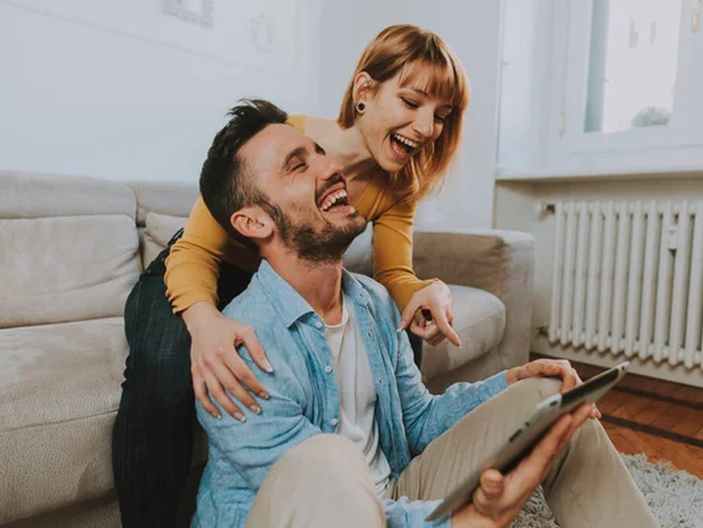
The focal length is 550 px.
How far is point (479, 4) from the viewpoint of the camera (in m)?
2.53

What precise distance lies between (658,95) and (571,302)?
0.99 meters

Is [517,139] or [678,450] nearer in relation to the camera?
[678,450]

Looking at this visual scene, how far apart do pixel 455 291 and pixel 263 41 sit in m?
1.27

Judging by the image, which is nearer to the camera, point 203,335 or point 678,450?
point 203,335

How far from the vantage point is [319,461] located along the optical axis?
1.80 feet

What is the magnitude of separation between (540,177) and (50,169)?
1887 millimetres

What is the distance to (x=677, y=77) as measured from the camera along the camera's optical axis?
2.33 m

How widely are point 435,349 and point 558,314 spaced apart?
131 centimetres

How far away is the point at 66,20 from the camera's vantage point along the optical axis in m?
1.65

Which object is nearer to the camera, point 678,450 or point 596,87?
point 678,450

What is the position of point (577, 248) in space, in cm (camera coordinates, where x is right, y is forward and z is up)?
(102, 247, 7)

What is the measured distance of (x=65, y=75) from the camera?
1.68 m

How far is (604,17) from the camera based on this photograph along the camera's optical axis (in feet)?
8.41

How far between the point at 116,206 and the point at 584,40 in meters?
2.23

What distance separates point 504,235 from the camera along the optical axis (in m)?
1.88

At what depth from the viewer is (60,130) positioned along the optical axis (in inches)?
66.8

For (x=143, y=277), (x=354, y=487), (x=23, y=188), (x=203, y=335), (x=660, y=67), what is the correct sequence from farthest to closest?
1. (x=660, y=67)
2. (x=23, y=188)
3. (x=143, y=277)
4. (x=203, y=335)
5. (x=354, y=487)

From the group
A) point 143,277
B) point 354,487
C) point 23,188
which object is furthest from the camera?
point 23,188

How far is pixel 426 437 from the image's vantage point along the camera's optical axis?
925 mm

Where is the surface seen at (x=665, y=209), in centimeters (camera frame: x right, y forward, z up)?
(126, 218, 22)

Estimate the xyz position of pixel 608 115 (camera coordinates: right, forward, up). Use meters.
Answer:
(1.21, 2.57, 0.70)

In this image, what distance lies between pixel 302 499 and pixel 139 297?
589 millimetres
